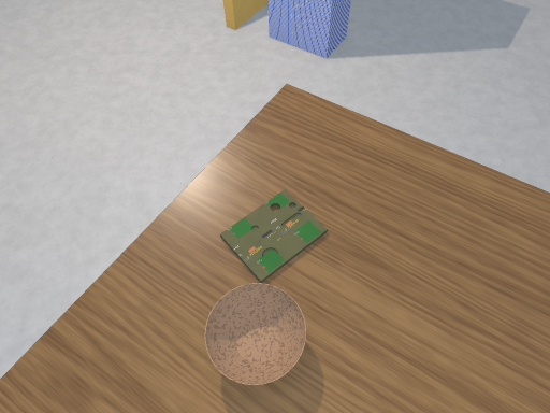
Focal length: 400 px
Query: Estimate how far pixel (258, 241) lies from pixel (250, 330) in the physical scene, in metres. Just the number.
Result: 0.14
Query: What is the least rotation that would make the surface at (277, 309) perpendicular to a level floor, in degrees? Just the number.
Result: 43
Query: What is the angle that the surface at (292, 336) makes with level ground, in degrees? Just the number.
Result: 48
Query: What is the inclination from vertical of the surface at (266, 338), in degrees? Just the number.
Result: 90
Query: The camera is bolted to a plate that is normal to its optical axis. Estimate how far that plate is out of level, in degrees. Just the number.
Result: 34
